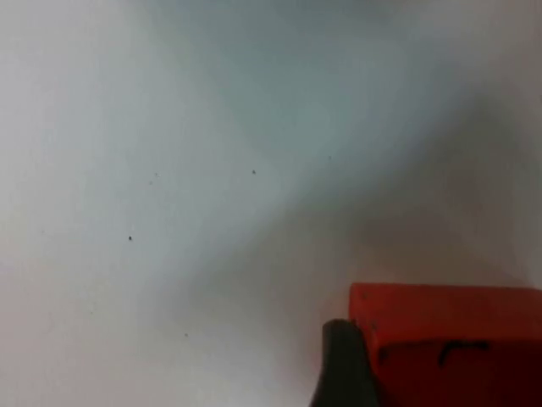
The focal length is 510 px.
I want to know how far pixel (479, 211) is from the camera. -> 13.6 cm from the camera.
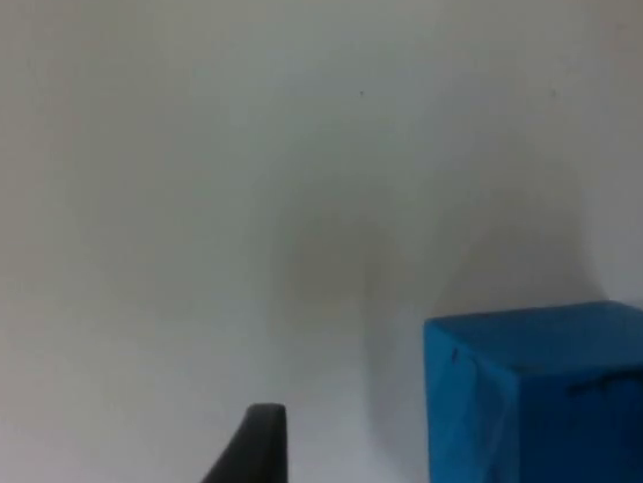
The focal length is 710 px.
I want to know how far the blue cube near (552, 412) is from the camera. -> 12.8 cm from the camera.
